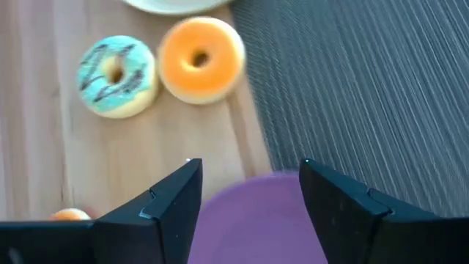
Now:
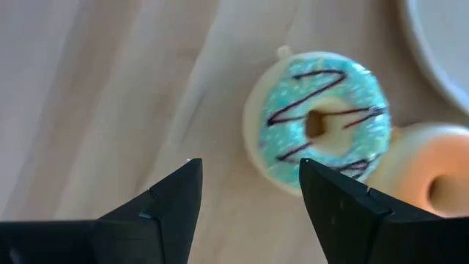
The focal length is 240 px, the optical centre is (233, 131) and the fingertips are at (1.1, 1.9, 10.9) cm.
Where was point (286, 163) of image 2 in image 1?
[100, 101]
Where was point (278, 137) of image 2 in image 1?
[89, 92]
